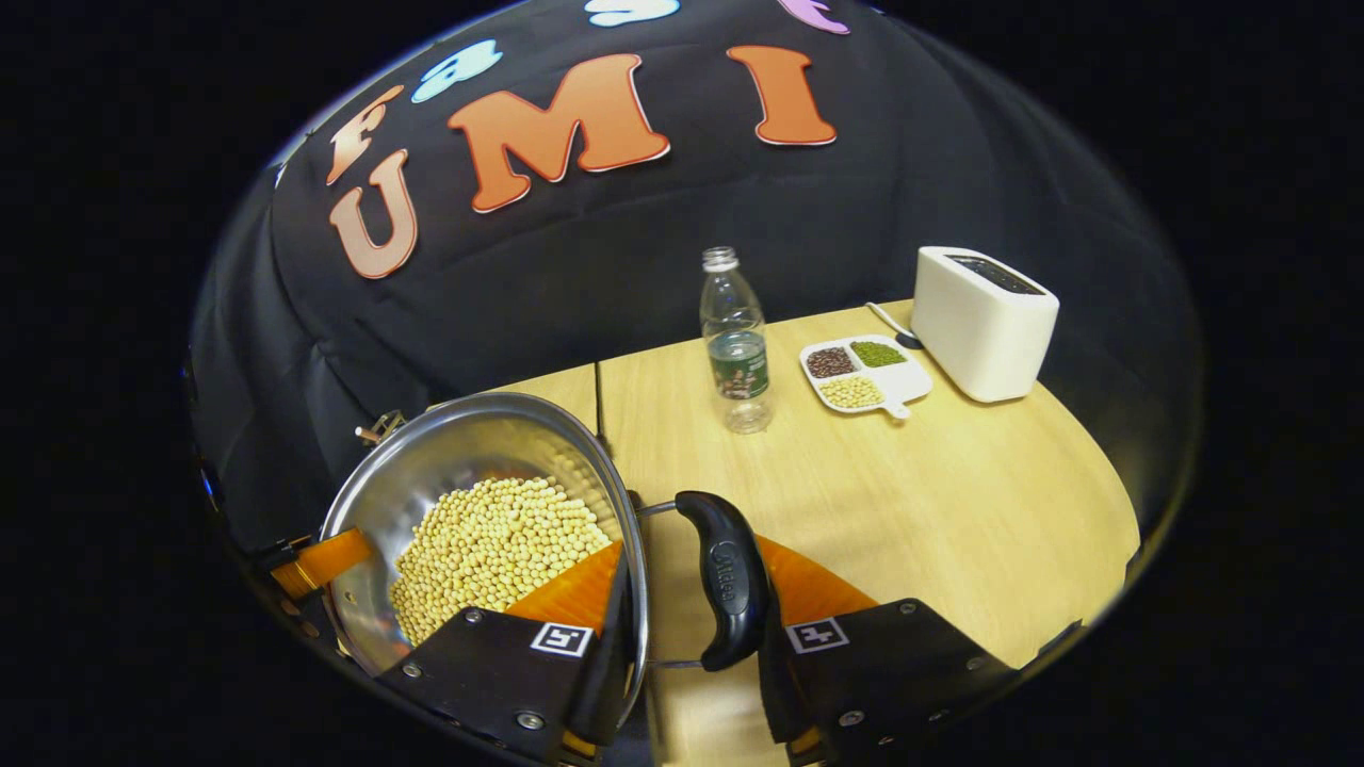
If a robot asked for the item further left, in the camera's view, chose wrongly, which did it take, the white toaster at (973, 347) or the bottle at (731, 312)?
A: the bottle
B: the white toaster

B

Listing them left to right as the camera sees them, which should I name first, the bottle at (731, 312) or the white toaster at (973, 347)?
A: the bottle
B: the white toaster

A

